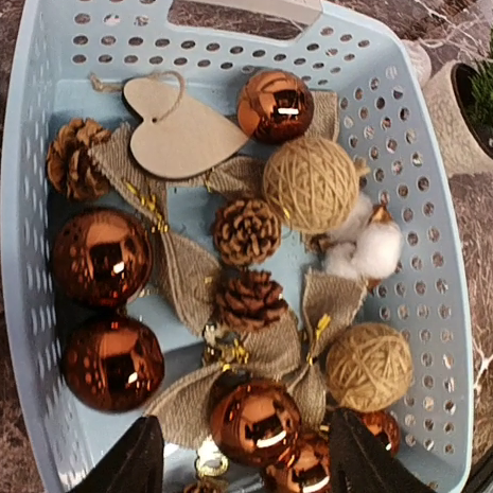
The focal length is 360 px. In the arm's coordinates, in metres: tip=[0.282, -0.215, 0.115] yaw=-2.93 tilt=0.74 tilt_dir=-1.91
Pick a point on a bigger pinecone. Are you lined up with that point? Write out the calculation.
Bigger pinecone: pixel (248, 238)
Where the gripper would land, going straight down: (173, 383)
Gap right in the picture ≈ 0.036 m
Gap up in the picture ≈ 0.071 m
Picture right, in the arm's axes = (cos(yaw), sin(yaw)) = (cos(-2.93), sin(-2.93)) = (-0.978, -0.210)
Picture up, in the arm's axes = (-sin(yaw), cos(yaw)) = (0.210, -0.978)
Move = gap right × picture right + gap up × picture up = 0.036 × (-0.978, -0.210) + 0.071 × (0.210, -0.978) = (-0.020, -0.077) m
New position = tip + move = (0.282, -0.215) + (-0.020, -0.077) = (0.262, -0.292) m
Distance to move = √((-0.020)² + (-0.077)²) = 0.080 m
Lined up (within 0.02 m)? 0.080 ≥ 0.02, so no
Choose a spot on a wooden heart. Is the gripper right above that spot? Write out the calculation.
Wooden heart: pixel (185, 138)
Where the gripper would land, going straight down: (173, 383)
Gap right in the picture ≈ 0.003 m
Gap up in the picture ≈ 0.124 m
Picture right, in the arm's axes = (cos(yaw), sin(yaw)) = (cos(-2.93), sin(-2.93)) = (-0.978, -0.210)
Picture up, in the arm's axes = (-sin(yaw), cos(yaw)) = (0.210, -0.978)
Move = gap right × picture right + gap up × picture up = 0.003 × (-0.978, -0.210) + 0.124 × (0.210, -0.978) = (0.023, -0.122) m
New position = tip + move = (0.282, -0.215) + (0.023, -0.122) = (0.305, -0.337) m
Distance to move = √(0.023² + (-0.122)²) = 0.124 m
Lined up (within 0.02 m)? 0.124 ≥ 0.02, so no
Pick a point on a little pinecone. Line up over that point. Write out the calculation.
Little pinecone: pixel (250, 301)
Where the gripper would land, going straight down: (173, 383)
Gap right in the picture ≈ 0.034 m
Gap up in the picture ≈ 0.040 m
Picture right, in the arm's axes = (cos(yaw), sin(yaw)) = (cos(-2.93), sin(-2.93)) = (-0.978, -0.210)
Picture up, in the arm's axes = (-sin(yaw), cos(yaw)) = (0.210, -0.978)
Move = gap right × picture right + gap up × picture up = 0.034 × (-0.978, -0.210) + 0.040 × (0.210, -0.978) = (-0.025, -0.046) m
New position = tip + move = (0.282, -0.215) + (-0.025, -0.046) = (0.257, -0.261) m
Distance to move = √((-0.025)² + (-0.046)²) = 0.052 m
Lined up to begin with (within 0.02 m)? 0.052 ≥ 0.02, so no
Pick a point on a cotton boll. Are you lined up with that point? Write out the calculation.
Cotton boll: pixel (375, 259)
Where the gripper would land, going straight down: (173, 383)
Gap right in the picture ≈ 0.106 m
Gap up in the picture ≈ 0.062 m
Picture right, in the arm's axes = (cos(yaw), sin(yaw)) = (cos(-2.93), sin(-2.93)) = (-0.978, -0.210)
Picture up, in the arm's axes = (-sin(yaw), cos(yaw)) = (0.210, -0.978)
Move = gap right × picture right + gap up × picture up = 0.106 × (-0.978, -0.210) + 0.062 × (0.210, -0.978) = (-0.091, -0.083) m
New position = tip + move = (0.282, -0.215) + (-0.091, -0.083) = (0.191, -0.298) m
Distance to move = √((-0.091)² + (-0.083)²) = 0.123 m
Lined up (within 0.02 m)? 0.123 ≥ 0.02, so no
